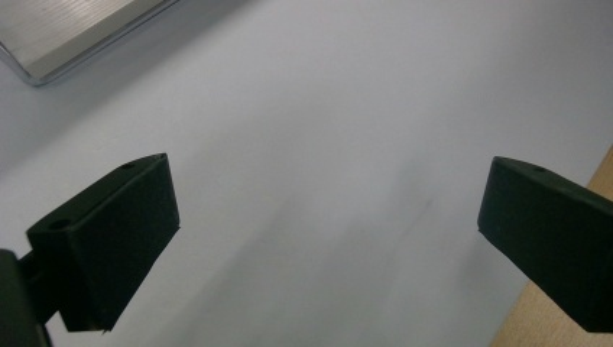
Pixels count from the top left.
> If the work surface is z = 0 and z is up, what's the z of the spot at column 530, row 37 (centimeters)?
0.0cm
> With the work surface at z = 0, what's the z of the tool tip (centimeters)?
2.4cm
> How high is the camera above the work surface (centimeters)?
12.7cm
